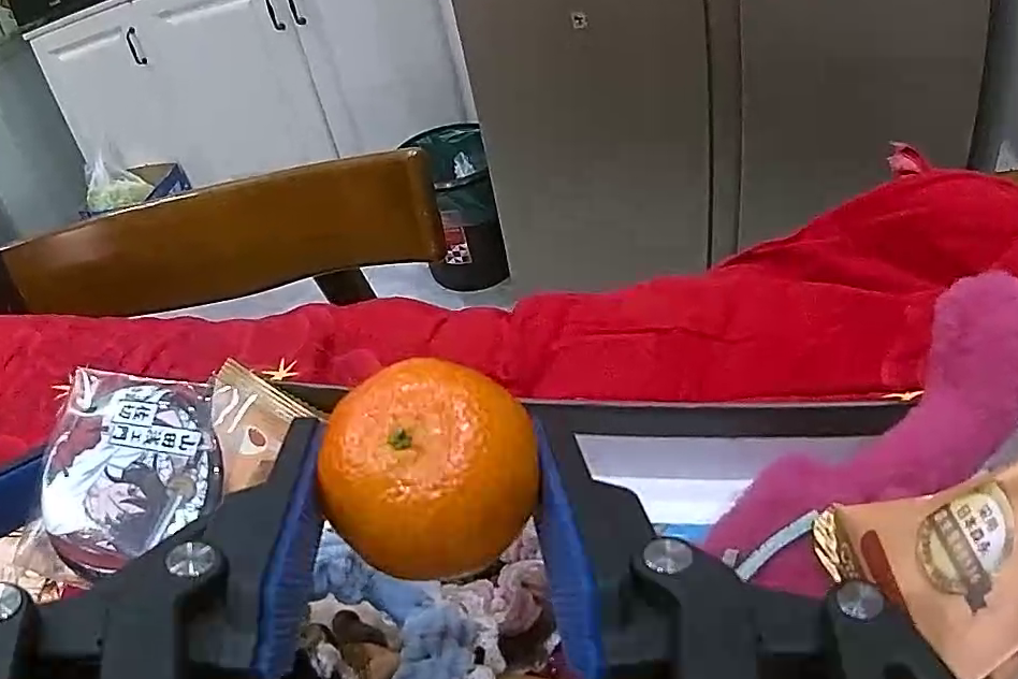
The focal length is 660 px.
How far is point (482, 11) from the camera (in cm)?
97.4
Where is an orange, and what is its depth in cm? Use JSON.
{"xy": [425, 470], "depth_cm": 9.5}
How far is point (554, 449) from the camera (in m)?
0.10
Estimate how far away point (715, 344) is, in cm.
25.2
